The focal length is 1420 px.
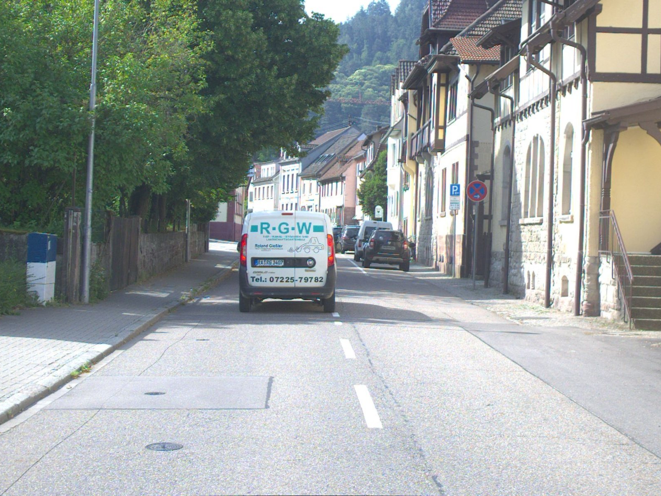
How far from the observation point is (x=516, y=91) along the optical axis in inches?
1555

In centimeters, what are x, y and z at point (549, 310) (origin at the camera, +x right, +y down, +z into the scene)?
(460, 130, 2983)

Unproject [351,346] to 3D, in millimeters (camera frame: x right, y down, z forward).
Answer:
(276, 1281, 18538)

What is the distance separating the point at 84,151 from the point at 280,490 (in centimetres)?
1686

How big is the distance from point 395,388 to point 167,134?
12.0 metres

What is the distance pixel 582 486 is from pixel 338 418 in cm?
313

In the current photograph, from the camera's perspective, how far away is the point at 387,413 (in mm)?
11916

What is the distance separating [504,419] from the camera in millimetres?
11791

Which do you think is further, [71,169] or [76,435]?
[71,169]

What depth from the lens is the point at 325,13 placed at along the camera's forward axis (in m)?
43.0

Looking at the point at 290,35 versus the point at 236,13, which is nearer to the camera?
the point at 236,13

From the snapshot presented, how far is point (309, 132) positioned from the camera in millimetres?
39840

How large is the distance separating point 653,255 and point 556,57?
8.00 meters

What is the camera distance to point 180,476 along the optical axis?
28.9ft

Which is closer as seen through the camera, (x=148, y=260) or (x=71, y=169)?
(x=71, y=169)

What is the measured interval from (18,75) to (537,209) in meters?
15.0

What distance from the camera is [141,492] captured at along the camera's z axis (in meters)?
8.17

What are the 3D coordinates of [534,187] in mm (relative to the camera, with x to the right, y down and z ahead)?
(5123, -1522, 35616)

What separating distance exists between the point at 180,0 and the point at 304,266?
1297 centimetres

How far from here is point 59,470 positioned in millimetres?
8984

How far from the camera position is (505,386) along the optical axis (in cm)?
1451

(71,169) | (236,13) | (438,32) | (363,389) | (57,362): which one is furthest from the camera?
(438,32)

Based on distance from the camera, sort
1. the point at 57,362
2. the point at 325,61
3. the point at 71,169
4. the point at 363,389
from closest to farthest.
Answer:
the point at 363,389, the point at 57,362, the point at 71,169, the point at 325,61
